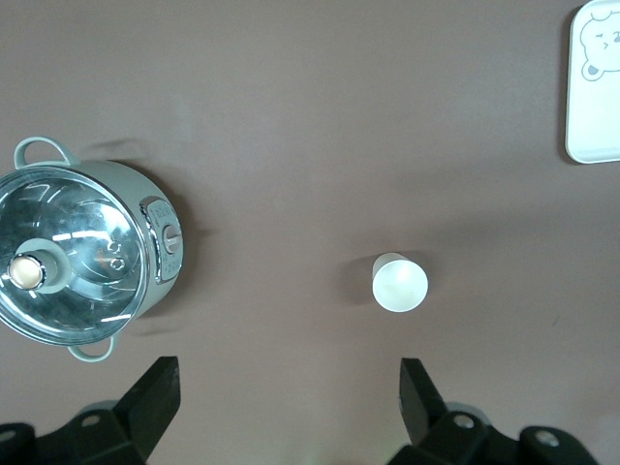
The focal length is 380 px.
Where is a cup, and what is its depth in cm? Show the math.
Pixel: (399, 280)
Edge pixels: (373, 282), (427, 282)
Size in pixels = 427 - 373 = 54 px
Physical size ~ 7.7 cm
Depth = focal length * physical size / size in pixels = 380 * 7.7 / 54 = 54.2 cm
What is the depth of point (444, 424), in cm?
10.7
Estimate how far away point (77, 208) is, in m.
0.542
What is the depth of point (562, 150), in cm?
56.1
